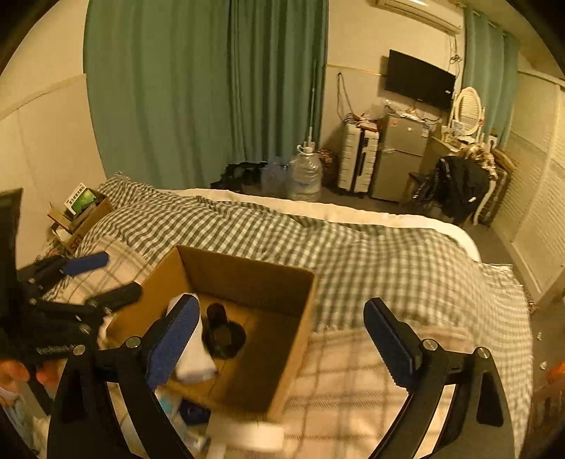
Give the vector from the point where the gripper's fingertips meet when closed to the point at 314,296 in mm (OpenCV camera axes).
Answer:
(36, 33, 117)

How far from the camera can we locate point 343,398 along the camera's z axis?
19.7 cm

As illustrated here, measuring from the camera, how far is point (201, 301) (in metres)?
0.347

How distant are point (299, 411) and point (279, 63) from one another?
2325mm

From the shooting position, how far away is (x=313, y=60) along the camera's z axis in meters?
1.539

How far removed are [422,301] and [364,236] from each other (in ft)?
0.673

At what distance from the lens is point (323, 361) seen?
0.253 metres

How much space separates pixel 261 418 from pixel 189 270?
260 mm

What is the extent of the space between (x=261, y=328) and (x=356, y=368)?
0.501ft

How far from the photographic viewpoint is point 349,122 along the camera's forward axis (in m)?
1.598

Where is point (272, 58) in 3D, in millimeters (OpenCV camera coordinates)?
(-91, -1681, 1538)

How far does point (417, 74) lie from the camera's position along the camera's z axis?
1265 mm

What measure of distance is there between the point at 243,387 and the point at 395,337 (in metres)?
0.248

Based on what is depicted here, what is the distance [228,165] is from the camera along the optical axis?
2.141 m

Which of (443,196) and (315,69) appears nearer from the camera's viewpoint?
(443,196)

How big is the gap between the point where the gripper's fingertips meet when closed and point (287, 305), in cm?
19.3

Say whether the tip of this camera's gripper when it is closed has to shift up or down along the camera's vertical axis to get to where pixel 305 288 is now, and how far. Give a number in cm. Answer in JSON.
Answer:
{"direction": "down", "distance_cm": 3.1}

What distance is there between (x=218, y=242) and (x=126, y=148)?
900 millimetres

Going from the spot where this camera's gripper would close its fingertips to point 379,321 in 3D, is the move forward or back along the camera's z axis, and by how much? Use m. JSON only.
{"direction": "back", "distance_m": 0.042}

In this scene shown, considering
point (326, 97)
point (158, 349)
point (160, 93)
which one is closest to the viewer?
point (158, 349)

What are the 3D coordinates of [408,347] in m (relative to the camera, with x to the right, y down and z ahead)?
(0.048, 0.042, 0.065)

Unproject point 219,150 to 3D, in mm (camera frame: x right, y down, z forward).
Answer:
(-596, -828, 1902)

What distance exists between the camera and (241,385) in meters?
0.238

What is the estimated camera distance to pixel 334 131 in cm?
191.0

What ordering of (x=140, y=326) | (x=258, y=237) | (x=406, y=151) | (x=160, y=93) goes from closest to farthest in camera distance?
(x=140, y=326) < (x=258, y=237) < (x=160, y=93) < (x=406, y=151)

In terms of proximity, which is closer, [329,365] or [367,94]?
[329,365]

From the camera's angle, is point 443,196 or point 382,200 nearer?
point 443,196
